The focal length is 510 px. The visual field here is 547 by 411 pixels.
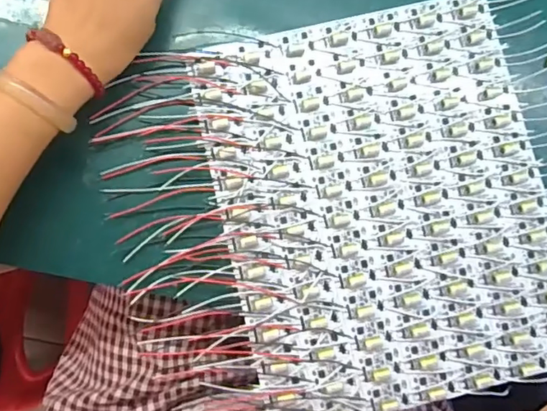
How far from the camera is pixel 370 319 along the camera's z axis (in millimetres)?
387

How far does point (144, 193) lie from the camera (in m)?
0.376

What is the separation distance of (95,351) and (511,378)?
352 mm

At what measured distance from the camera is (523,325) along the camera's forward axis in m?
0.399

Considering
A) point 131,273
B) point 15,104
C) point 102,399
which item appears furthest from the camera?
point 102,399

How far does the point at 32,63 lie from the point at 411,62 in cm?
27.6

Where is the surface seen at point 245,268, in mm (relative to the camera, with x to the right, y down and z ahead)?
(-21, 45, 379)

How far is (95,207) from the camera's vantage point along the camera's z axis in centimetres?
36.8

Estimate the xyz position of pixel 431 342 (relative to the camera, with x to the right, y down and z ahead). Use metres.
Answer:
(0.113, 0.099, 0.391)

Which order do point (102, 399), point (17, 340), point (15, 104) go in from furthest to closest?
point (17, 340) > point (102, 399) > point (15, 104)

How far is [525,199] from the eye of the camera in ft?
1.341

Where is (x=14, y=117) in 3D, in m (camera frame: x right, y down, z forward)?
(-0.162, -0.055, 0.306)

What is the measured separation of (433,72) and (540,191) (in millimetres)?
121

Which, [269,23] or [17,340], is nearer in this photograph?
[269,23]

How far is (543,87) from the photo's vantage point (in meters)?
0.418

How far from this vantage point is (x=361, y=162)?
0.396 meters

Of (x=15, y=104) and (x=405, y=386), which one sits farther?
(x=405, y=386)

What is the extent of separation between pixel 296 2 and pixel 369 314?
0.801ft

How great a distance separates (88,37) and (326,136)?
18.5 cm

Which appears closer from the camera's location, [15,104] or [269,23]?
[15,104]

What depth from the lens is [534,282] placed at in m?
0.405

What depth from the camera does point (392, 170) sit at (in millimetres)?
397

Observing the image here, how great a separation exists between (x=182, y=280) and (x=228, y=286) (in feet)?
0.111
